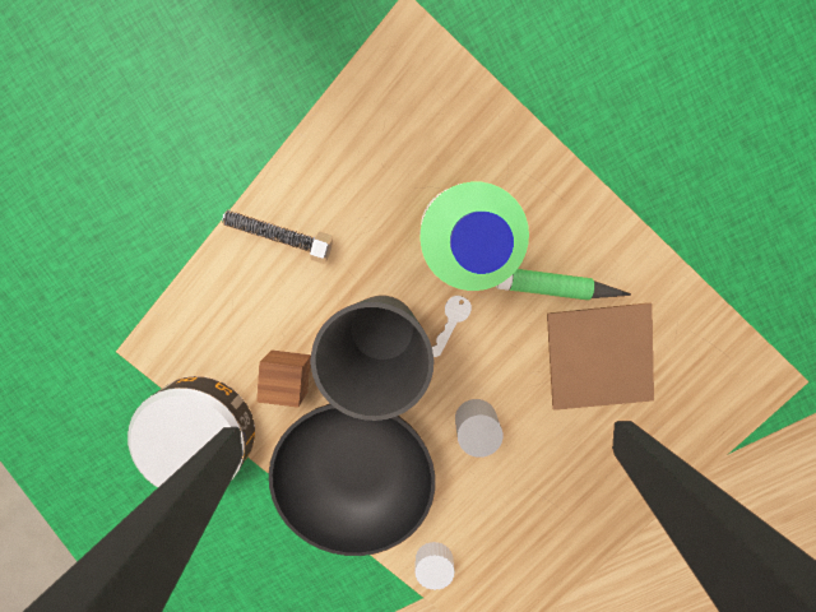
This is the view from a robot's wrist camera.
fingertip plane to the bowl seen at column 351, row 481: 9.2 inches
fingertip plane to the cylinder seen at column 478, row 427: 8.1 inches
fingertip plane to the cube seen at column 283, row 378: 8.3 inches
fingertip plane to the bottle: 4.4 inches
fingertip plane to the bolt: 9.1 inches
